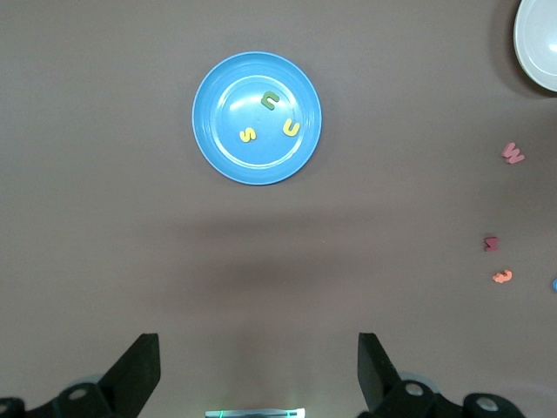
how wide the blue plate is?
About 196 millimetres.

